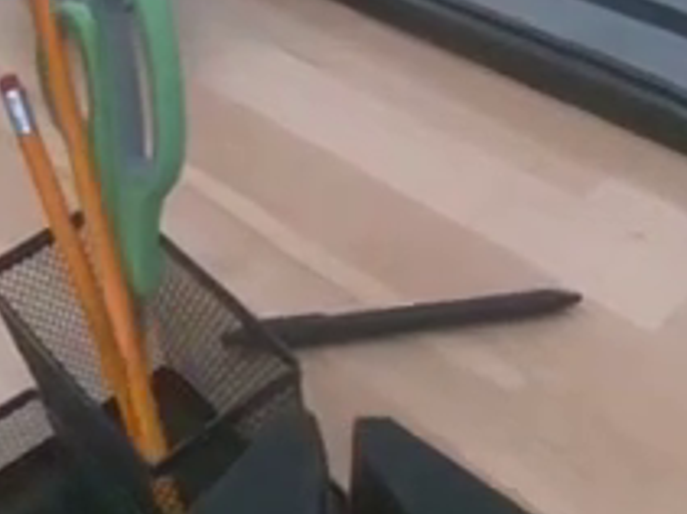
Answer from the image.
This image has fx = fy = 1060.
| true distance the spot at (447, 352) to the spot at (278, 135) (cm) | 16.7 |
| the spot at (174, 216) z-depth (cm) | 50.4 |
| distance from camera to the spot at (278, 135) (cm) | 54.0 |
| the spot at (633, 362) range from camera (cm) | 42.1 |
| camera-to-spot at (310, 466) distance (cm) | 8.9 |
